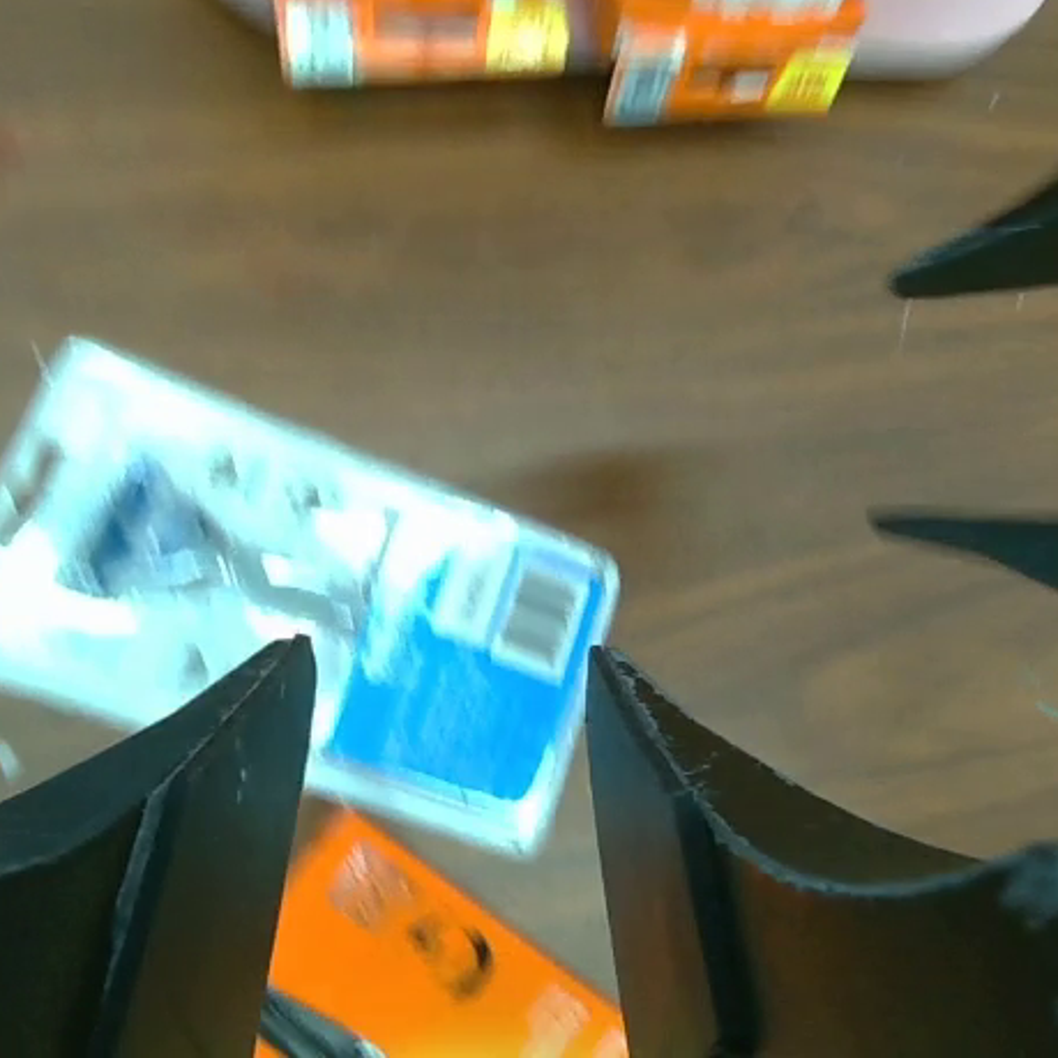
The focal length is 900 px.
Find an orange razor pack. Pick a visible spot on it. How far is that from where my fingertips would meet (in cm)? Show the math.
Where the fingertips would meet: at (447, 660), depth ≈ 14.8 cm
Orange razor pack: at (360, 14), depth ≈ 28.8 cm
Ahead = object depth - fingertip depth = 28.8 - 14.8 = 14.0 cm
Right of the fingertips ≈ -3.6 cm
Down from the fingertips ≈ -18.5 cm
Total distance = √(ahead² + right² + down²) = √(14.0² + (-3.6)² + (-18.5)²) = 23.5 cm
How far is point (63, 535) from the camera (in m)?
0.273
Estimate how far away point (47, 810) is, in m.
0.079
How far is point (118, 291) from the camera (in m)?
0.292
